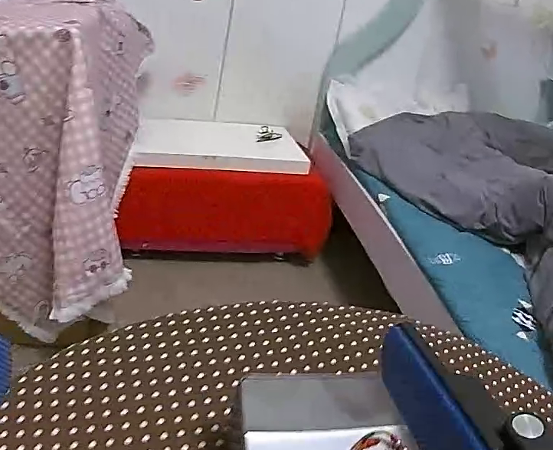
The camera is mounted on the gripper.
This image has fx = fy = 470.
Q: How far is the rectangular metal tin at <316, 400> away from the spot at pixel <338, 448>?
[A] 1.6 centimeters [B] 4.9 centimeters [C] 2.8 centimeters
A: B
Q: What distance is the rectangular metal tin at <316, 400> from the camera at?
[A] 28.6 centimeters [B] 42.2 centimeters
A: A
Q: How far does the spot at pixel <238, 180> sit from the spot at pixel <61, 287>?
[A] 36.0 centimeters [B] 68.1 centimeters
A: B
